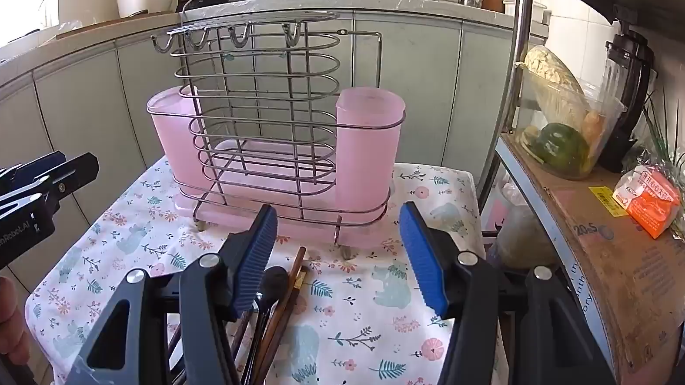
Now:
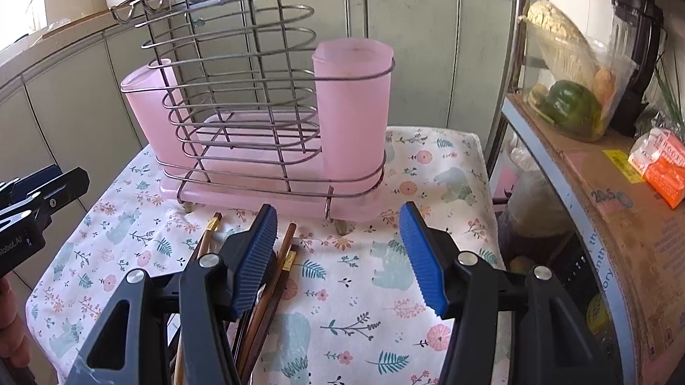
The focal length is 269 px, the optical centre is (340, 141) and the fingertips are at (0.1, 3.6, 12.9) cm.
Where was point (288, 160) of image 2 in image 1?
[304, 191]
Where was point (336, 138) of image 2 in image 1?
[350, 174]
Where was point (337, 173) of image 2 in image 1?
[348, 205]
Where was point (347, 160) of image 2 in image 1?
[356, 193]
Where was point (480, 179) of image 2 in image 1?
[472, 214]
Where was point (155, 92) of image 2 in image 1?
[183, 118]
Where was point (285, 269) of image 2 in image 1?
[296, 287]
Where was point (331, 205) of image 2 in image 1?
[339, 233]
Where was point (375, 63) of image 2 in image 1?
[389, 114]
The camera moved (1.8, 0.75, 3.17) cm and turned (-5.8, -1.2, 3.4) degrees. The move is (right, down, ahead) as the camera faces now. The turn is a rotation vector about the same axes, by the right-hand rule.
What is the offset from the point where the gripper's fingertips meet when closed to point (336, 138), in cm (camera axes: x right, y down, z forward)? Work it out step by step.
Same point in image 1: (350, 174)
Lens distortion: small
With the camera's turn undone = (350, 174) rotated by (5.8, 1.2, -3.4) degrees = (357, 146)
Parallax in x = 357 - 336 = 21 px
Pixels from centre = 357 - 340 = 17 px
Depth = (focal length × move right - pixels from centre × move ahead) / parallax = (269 × 1.8 - 17 × 3.17) / 21 = (484.2 - 53.89) / 21 = 430.31 / 21 = 20.5 cm
Right of the camera = (x - centre x) × depth / focal length = (336 - 340) × 20.5 / 269 = -0.3 cm
Down from the camera = (y - centre y) × depth / focal length = (138 - 141) × 20.5 / 269 = -0.2 cm
From the fingertips = (right, down, depth) - fingertips = (-0.3, -0.2, 20.5) - (0.1, 3.6, 12.9) = (-0.4, -3.8, 7.6) cm
Between the fingers? no
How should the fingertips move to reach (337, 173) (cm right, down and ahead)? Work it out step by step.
Same point in image 1: (348, 205)
Lens distortion: small
With the camera's turn undone = (348, 205) rotated by (5.8, 1.2, -3.4) degrees = (356, 176)
Parallax in x = 356 - 337 = 19 px
Pixels from centre = 356 - 340 = 16 px
Depth = (focal length × move right - pixels from centre × move ahead) / parallax = (269 × 1.8 - 16 × 3.17) / 19 = (484.2 - 50.72) / 19 = 433.48 / 19 = 22.8 cm
Right of the camera = (x - centre x) × depth / focal length = (337 - 340) × 22.8 / 269 = -0.3 cm
Down from the camera = (y - centre y) × depth / focal length = (173 - 141) × 22.8 / 269 = 2.7 cm
From the fingertips = (right, down, depth) - fingertips = (-0.3, 2.7, 22.8) - (0.1, 3.6, 12.9) = (-0.4, -0.9, 9.9) cm
Between the fingers? no
